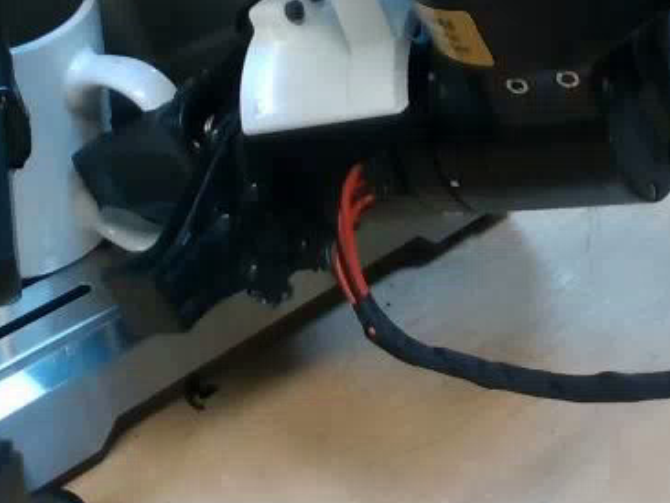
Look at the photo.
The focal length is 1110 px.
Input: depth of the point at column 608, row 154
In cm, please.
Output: Measured from the camera, the point at column 608, row 154 is 25.2 centimeters away.
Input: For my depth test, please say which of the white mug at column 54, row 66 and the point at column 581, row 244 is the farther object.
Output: Of the white mug at column 54, row 66 and the point at column 581, row 244, the more distant from the viewpoint is the point at column 581, row 244.
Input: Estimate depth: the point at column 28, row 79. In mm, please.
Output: Seen from the camera, the point at column 28, row 79 lies at a depth of 338 millimeters.
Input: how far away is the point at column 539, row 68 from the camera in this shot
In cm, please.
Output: The camera sees the point at column 539, row 68 at a depth of 23.8 centimeters.
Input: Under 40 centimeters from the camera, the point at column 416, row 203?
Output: yep
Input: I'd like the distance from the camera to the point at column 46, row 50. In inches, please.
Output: The distance between the lens and the point at column 46, row 50 is 13.3 inches.
